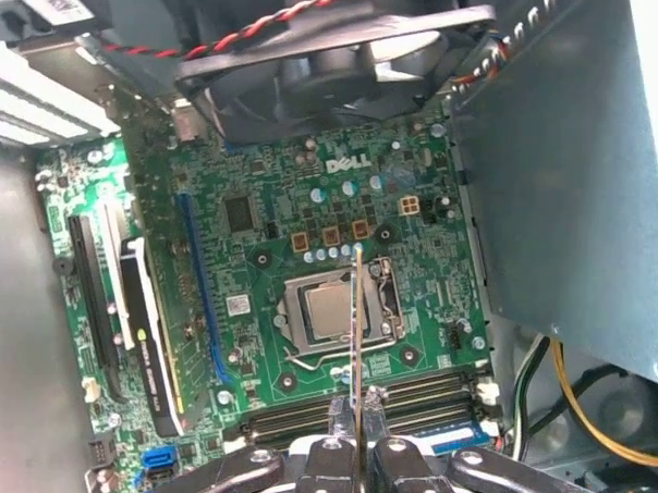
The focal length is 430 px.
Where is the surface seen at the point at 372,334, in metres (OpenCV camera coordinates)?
(0.026, 0.052, 0.256)

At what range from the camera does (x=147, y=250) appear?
0.608 feet

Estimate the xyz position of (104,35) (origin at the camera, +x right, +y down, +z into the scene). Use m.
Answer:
(-0.066, -0.062, 0.126)

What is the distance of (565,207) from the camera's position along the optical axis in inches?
6.78

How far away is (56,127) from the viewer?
0.224m

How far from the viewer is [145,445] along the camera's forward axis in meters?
0.256

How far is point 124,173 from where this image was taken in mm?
254

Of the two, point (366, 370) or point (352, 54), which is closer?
point (352, 54)

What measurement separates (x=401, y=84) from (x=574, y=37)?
0.212ft

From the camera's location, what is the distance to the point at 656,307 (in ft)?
0.439

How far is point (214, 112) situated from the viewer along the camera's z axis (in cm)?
15.8

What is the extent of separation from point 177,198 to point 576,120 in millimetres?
192

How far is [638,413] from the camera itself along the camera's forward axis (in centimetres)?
28.0

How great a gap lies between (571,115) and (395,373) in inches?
6.74

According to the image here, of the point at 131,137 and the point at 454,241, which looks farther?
the point at 454,241

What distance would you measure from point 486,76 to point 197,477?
0.694 ft

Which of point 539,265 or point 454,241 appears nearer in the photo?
point 539,265
